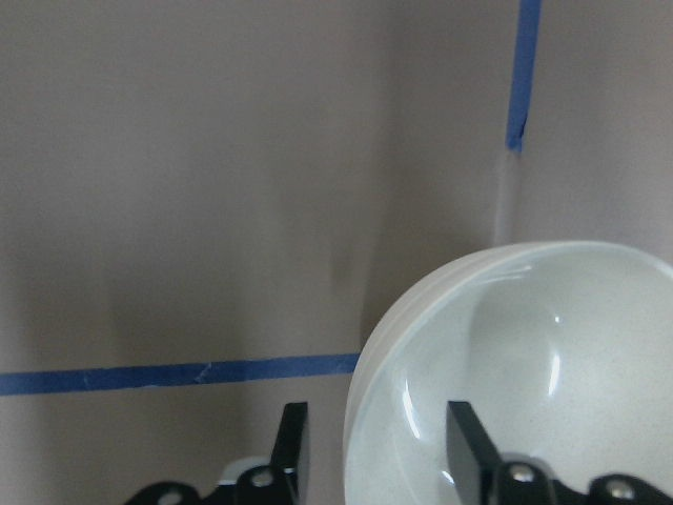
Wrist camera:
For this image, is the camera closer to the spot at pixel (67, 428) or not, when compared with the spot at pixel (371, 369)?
No.

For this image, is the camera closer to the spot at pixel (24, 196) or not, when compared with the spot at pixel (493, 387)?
Yes.

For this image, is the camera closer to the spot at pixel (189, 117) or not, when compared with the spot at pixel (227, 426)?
Yes.

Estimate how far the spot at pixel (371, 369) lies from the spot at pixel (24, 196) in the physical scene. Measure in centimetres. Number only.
15.2

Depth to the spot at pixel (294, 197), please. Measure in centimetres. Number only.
21.4

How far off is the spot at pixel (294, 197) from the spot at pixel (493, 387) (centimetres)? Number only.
12.9

